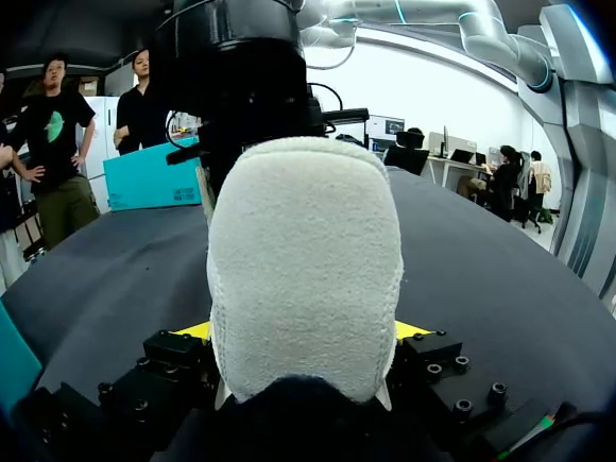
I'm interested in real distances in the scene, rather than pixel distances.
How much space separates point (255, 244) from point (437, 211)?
0.43m

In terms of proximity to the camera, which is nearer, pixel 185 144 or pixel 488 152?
pixel 185 144

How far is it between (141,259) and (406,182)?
0.69m

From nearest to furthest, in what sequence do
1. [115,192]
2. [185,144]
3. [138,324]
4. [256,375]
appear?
1. [256,375]
2. [138,324]
3. [185,144]
4. [115,192]

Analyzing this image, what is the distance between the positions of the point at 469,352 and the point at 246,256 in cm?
16.1

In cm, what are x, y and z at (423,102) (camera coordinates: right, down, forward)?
(173.8, -193.7, 264.9)

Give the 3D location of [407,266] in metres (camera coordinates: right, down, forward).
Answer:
(0.104, 0.036, 0.218)

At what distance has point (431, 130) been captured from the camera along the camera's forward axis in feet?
9.17

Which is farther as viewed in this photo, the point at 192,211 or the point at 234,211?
the point at 192,211

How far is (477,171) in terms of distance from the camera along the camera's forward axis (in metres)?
2.61

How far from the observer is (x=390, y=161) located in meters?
1.96

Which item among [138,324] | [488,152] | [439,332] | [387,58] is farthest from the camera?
[488,152]

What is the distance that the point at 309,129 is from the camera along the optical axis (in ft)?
0.40

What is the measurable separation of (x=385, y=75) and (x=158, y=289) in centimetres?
354.0

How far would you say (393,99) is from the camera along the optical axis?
105.27 inches

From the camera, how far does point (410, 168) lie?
1.95 metres

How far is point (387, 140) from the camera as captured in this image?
2.78 metres

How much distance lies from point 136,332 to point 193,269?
9.7 centimetres

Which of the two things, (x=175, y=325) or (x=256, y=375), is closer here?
(x=256, y=375)

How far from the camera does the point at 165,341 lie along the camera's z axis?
60mm

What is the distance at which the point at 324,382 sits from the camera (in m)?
0.05

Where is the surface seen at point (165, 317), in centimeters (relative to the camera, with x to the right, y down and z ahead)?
(-11.5, 6.9, 14.5)

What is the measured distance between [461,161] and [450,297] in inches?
132.75
